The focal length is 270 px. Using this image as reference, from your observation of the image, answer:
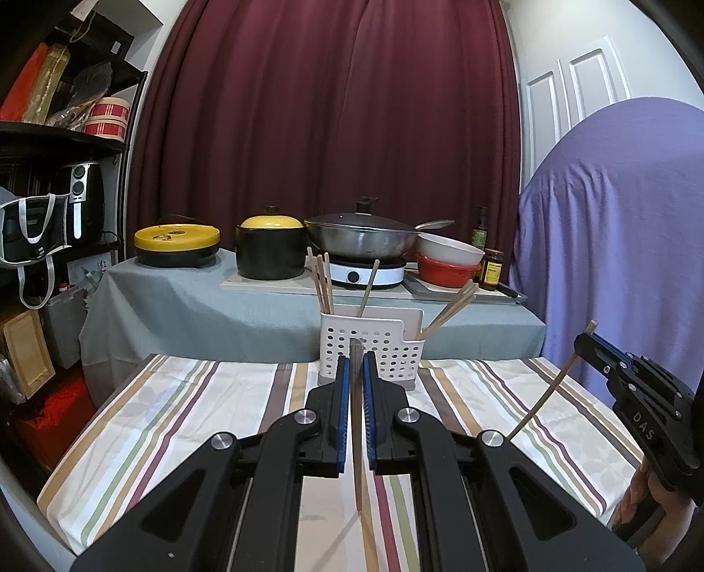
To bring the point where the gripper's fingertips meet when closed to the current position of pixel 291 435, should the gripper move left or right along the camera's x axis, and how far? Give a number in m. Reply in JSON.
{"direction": "left", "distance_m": 0.018}

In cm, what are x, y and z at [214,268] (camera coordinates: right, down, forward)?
(-43.0, -8.5, 74.6)

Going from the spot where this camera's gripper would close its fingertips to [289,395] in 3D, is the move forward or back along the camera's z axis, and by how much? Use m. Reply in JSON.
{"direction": "forward", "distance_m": 0.312}

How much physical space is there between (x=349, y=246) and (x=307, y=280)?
6.97 inches

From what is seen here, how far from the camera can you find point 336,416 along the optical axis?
84 mm

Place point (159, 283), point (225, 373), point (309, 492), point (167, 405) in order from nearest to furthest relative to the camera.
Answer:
point (309, 492), point (167, 405), point (225, 373), point (159, 283)

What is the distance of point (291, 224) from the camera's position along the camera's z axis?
711 millimetres

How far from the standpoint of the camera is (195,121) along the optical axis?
0.840 metres

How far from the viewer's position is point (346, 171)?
1.000m

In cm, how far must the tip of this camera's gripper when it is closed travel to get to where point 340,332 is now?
31.6

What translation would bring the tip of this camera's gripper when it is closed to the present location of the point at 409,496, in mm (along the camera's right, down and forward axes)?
(66, 208, 125)

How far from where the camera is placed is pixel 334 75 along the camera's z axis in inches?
33.41

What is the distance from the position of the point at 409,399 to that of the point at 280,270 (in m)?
0.479

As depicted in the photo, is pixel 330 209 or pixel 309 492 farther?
pixel 330 209

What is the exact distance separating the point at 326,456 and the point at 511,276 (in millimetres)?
1168

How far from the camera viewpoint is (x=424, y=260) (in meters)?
0.759

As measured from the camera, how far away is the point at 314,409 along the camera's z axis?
8.8cm

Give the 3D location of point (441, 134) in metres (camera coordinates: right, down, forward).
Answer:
(0.376, -0.702, 0.976)

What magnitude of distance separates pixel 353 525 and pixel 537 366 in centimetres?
60.5

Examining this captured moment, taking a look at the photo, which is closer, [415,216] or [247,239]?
[247,239]

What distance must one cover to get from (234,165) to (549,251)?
1.261 meters

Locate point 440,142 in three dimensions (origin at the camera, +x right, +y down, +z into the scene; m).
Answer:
(0.369, -0.665, 0.989)

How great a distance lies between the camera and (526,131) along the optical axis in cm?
93.0

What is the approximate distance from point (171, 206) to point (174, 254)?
533 mm

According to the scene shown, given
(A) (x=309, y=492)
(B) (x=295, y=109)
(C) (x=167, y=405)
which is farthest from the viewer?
(B) (x=295, y=109)

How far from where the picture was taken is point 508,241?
98.3 cm

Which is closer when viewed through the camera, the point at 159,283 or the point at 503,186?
the point at 159,283
